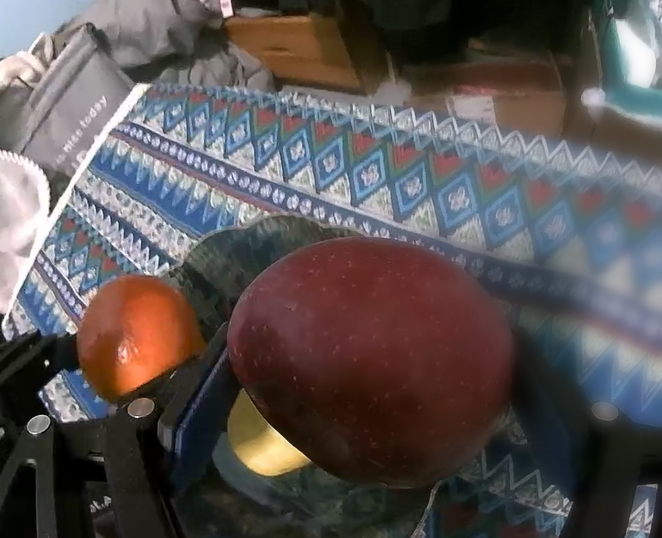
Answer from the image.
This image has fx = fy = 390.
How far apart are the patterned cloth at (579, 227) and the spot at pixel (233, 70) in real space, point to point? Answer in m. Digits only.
0.830
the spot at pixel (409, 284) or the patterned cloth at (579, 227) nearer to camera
spot at pixel (409, 284)
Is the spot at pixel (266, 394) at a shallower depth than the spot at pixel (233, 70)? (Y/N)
Y
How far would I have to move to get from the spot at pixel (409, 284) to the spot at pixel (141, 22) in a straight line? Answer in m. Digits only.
0.791
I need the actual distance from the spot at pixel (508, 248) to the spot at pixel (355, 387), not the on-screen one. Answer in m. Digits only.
0.193
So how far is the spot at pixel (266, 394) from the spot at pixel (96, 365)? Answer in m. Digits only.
0.109
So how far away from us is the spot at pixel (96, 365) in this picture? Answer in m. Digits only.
0.151
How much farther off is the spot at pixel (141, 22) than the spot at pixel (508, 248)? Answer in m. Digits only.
0.347
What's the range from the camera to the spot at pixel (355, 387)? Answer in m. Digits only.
0.081
